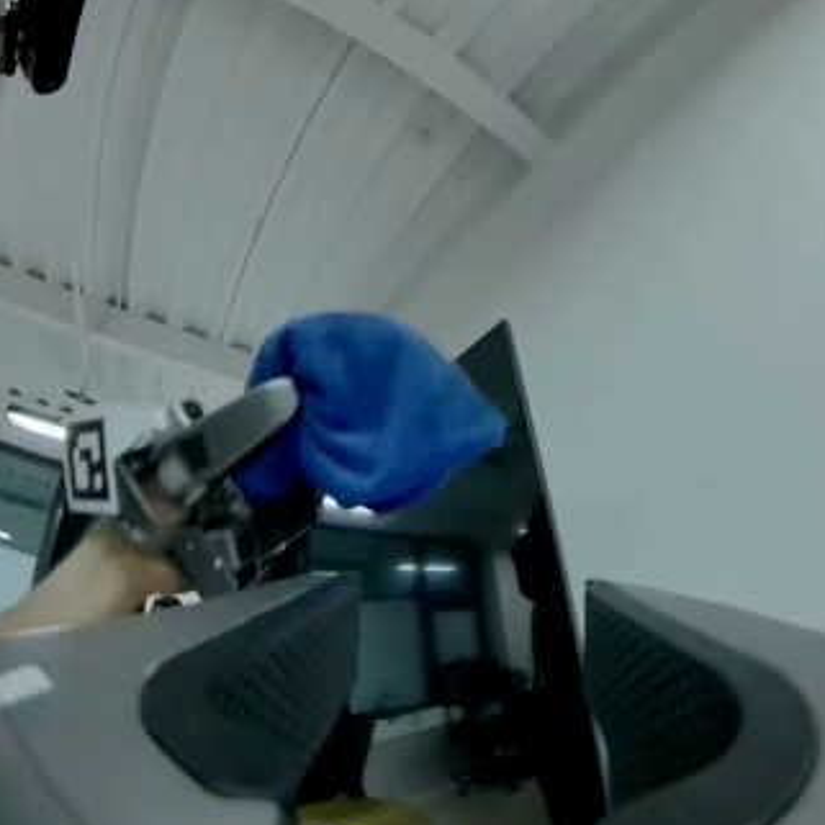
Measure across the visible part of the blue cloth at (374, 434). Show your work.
Real span ≈ 11.0 cm
Endpoints: (368, 504), (385, 320)
Span in the image = √((385 - 368)² + (504 - 320)²) = 185 px
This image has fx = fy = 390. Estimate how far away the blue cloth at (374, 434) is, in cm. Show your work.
Distance from the camera = focal length × real span / span in the image = 390 × 11.0 / 185 = 23.2 cm
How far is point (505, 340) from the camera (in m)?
0.37
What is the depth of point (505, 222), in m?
1.25
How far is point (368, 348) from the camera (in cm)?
22.2
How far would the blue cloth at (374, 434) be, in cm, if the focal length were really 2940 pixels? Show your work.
Distance from the camera = focal length × real span / span in the image = 2940 × 11.0 / 185 = 174.8 cm
